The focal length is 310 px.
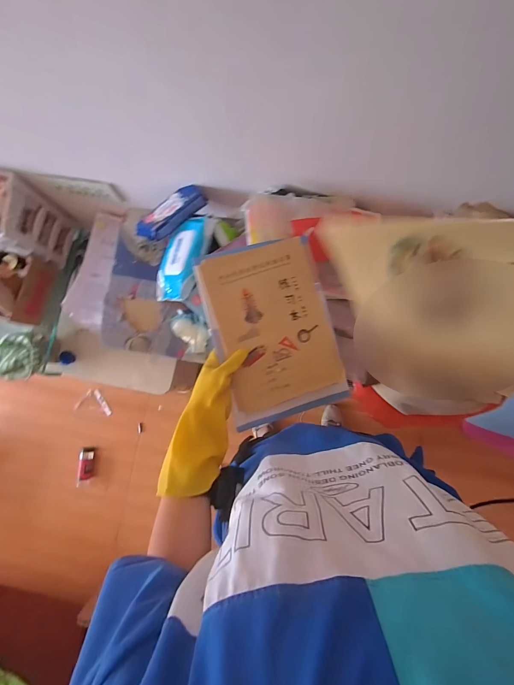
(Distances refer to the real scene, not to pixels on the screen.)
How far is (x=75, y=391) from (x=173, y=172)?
1.563 m

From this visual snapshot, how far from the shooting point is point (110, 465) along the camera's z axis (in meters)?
1.382

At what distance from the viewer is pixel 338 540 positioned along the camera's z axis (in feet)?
0.847

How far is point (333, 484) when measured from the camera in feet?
1.143

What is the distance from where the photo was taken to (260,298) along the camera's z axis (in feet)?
1.706

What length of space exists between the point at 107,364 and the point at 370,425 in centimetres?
99.9

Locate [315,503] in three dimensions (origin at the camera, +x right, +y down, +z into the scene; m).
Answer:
(0.057, 0.156, 0.305)

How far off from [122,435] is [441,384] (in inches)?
51.08

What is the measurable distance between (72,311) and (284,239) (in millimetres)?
649

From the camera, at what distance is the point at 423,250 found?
0.996 feet

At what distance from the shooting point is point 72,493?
53.95 inches

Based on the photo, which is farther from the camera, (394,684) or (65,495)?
(65,495)

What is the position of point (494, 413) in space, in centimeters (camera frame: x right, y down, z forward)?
(65.0, 19.5, 85.8)

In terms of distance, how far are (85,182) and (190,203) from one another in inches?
12.26

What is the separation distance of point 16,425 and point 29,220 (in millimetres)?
1025

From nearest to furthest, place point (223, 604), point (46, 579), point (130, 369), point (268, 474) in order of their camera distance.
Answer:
point (223, 604) < point (268, 474) < point (130, 369) < point (46, 579)

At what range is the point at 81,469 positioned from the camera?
1.320 m

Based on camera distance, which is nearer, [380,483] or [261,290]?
[380,483]

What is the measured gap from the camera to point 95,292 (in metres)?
0.883

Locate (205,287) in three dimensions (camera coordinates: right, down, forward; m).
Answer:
(-0.085, -0.091, 0.513)

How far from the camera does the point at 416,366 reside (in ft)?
1.808

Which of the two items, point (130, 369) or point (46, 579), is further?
point (46, 579)

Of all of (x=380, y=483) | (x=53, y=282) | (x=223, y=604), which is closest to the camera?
(x=223, y=604)
